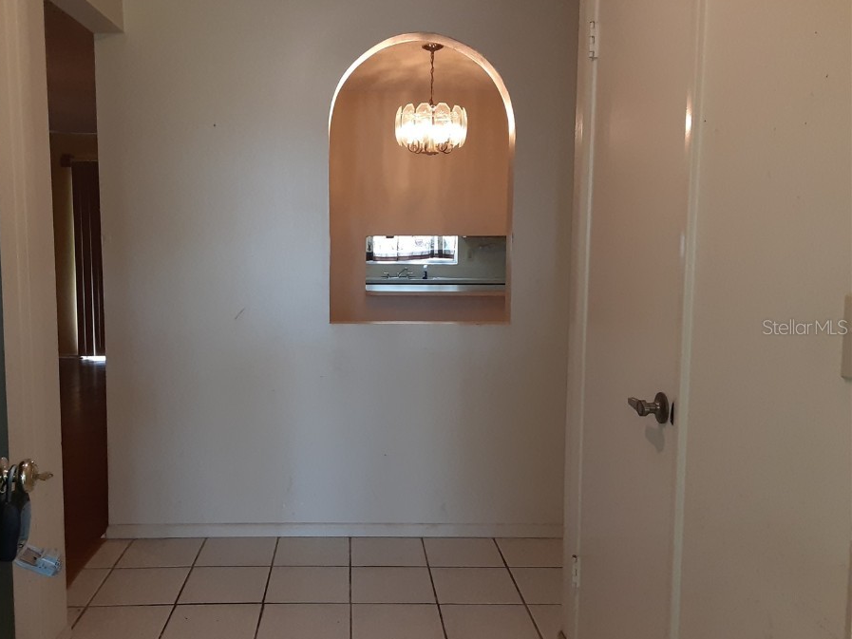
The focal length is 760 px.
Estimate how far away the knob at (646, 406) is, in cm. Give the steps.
Edges: (628, 404), (670, 404)
True size ≈ 9.1 cm
Size in the image = 670 - 628 = 42 px
Depth = focal length · true size / size in the image = 760 · 9.1 / 42 = 164.7 cm
